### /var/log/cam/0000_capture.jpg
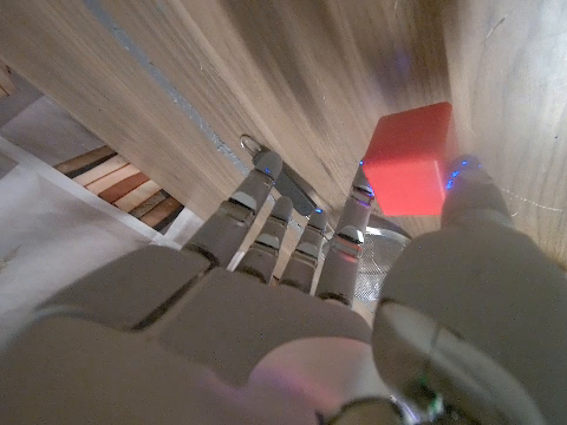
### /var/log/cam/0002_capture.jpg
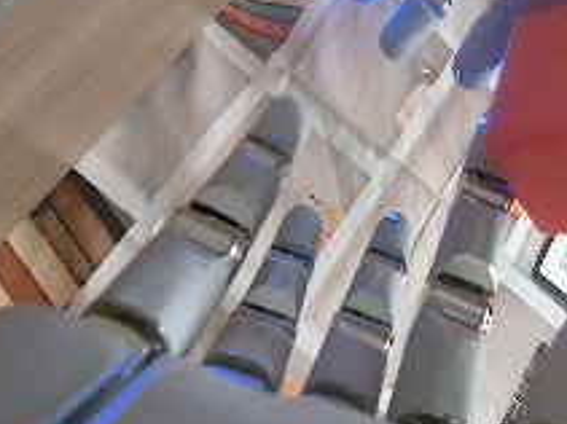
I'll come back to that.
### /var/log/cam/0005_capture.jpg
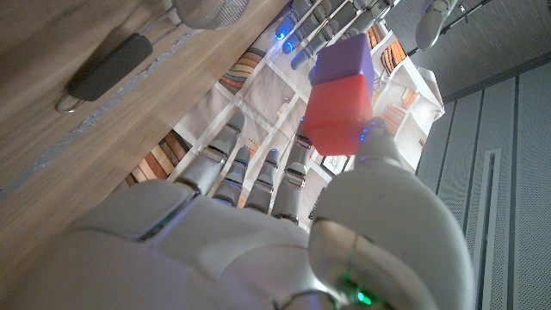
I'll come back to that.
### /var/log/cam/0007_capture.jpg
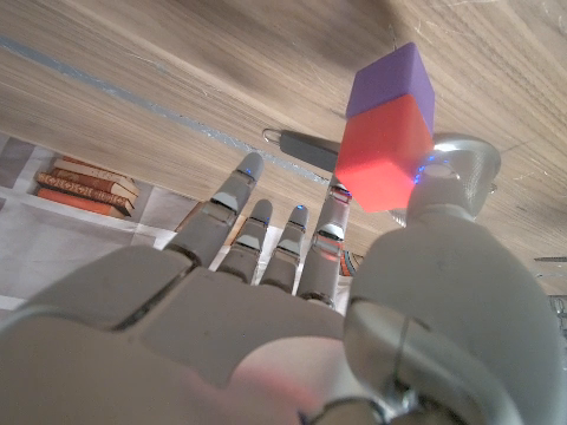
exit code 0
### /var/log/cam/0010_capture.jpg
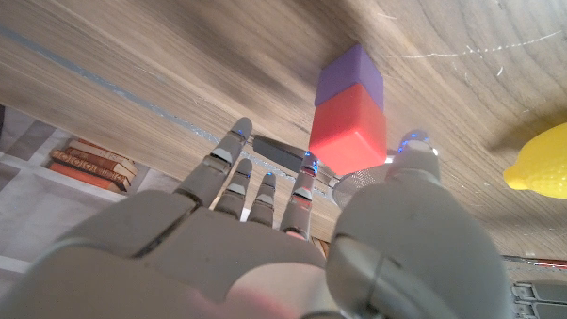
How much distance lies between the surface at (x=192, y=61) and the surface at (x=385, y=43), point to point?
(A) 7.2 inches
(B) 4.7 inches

A

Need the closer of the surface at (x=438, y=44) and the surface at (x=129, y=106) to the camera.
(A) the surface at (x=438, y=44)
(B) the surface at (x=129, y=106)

A

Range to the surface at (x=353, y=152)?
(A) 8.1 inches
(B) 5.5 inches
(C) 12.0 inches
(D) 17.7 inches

B

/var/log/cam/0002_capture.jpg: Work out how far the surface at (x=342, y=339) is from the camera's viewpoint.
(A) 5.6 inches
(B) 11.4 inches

A

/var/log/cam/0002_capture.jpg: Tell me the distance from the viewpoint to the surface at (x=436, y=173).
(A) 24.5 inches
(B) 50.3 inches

A

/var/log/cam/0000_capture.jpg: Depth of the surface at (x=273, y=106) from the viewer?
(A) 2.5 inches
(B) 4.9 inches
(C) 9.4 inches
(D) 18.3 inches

C

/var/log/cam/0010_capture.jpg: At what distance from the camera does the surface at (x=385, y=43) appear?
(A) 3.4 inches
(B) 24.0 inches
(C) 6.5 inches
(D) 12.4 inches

C

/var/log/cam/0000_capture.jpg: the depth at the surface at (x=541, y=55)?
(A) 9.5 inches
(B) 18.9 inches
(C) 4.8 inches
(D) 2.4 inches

C

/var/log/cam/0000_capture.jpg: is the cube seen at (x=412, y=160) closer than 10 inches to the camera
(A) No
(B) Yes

B

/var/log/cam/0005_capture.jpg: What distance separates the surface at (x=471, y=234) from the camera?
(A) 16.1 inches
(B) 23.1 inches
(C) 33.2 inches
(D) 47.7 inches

D

